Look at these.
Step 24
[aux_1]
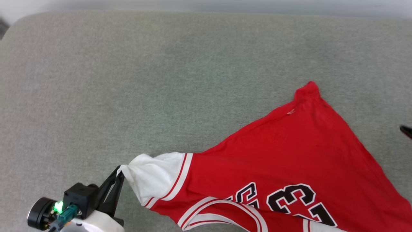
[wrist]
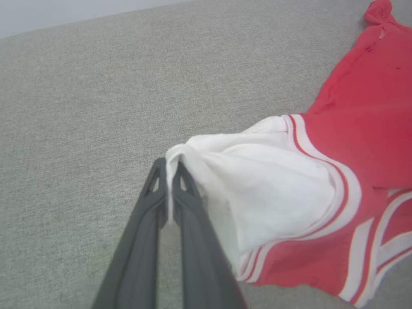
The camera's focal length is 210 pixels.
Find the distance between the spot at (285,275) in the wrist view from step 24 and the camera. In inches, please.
~5.8 inches
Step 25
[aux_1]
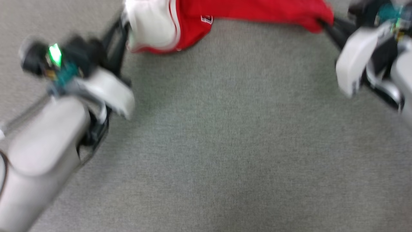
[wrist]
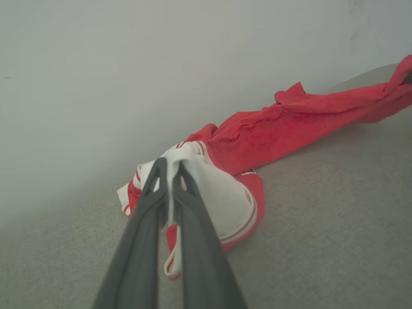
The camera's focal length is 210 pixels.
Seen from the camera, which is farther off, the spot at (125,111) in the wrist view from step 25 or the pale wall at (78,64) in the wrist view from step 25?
The spot at (125,111) in the wrist view from step 25
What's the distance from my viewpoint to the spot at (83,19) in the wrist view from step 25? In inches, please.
~12.0 inches
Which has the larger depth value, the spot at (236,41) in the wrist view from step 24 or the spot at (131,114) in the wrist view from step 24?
The spot at (236,41) in the wrist view from step 24
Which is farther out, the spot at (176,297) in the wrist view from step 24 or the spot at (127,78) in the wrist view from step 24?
The spot at (127,78) in the wrist view from step 24
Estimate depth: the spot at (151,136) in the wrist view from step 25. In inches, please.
~18.3 inches
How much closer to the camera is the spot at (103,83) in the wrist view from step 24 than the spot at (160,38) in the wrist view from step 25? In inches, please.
5.6 inches
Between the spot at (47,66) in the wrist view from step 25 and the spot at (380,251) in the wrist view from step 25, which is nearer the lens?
The spot at (380,251) in the wrist view from step 25
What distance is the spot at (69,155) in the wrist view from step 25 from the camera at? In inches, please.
~16.2 inches
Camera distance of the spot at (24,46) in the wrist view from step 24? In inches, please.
~11.2 inches
